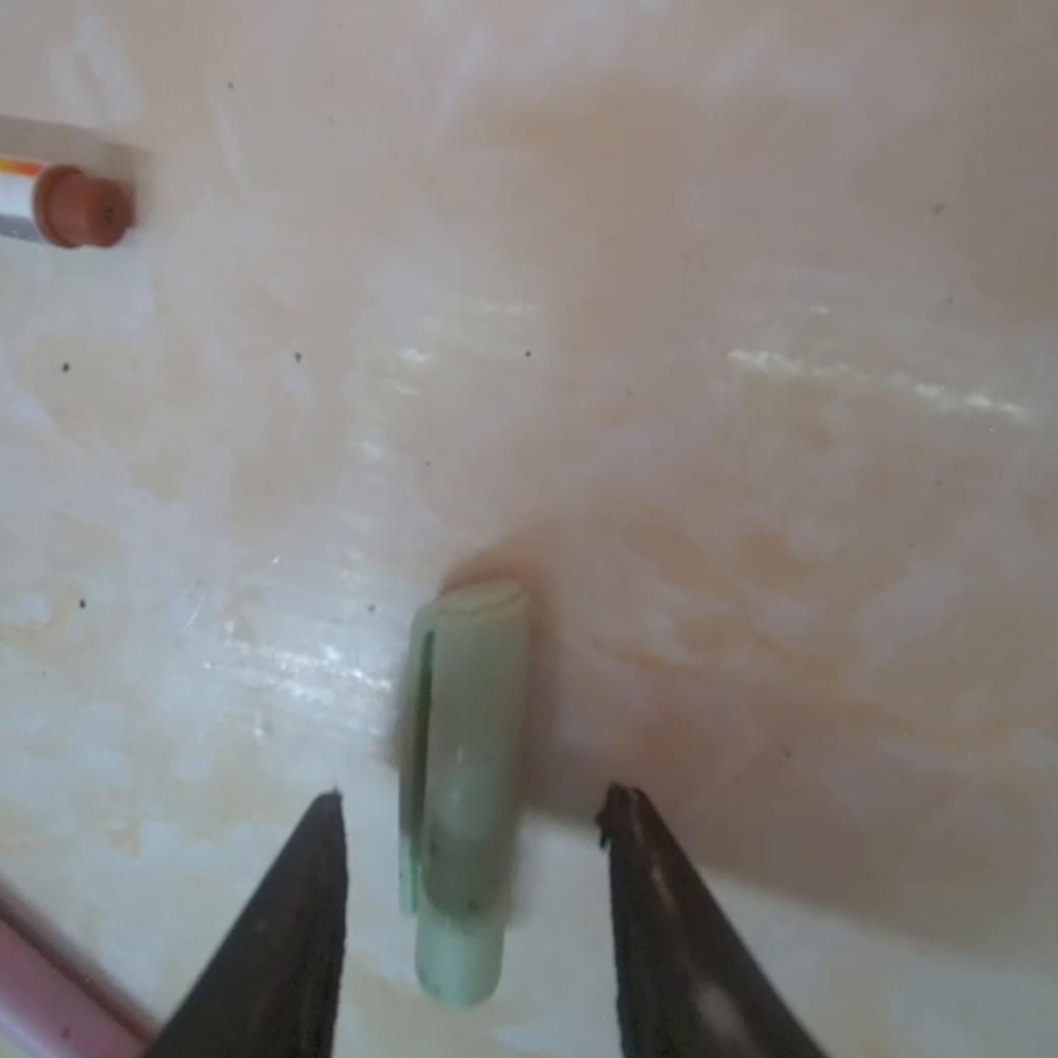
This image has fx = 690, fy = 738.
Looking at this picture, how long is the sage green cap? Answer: ~0.061 m
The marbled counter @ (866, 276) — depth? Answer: ~0.081 m
